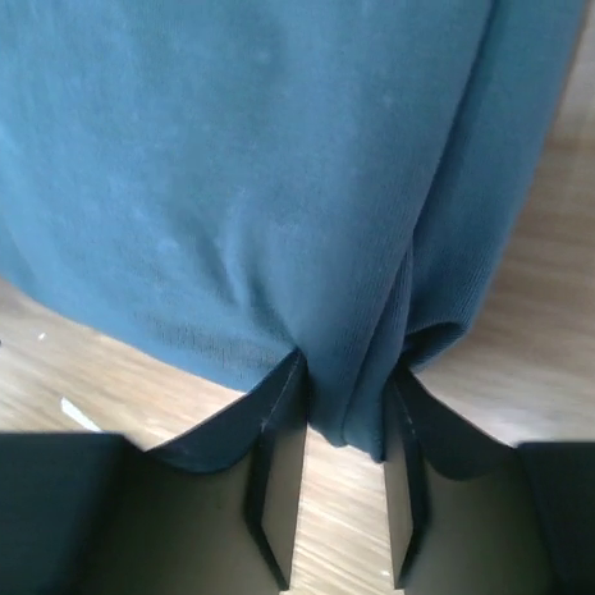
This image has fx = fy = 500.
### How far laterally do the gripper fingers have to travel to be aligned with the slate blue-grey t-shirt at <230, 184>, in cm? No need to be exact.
3 cm to the left

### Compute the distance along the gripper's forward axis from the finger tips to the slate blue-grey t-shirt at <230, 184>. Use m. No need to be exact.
0.04 m

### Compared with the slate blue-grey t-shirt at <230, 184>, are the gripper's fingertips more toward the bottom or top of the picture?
bottom

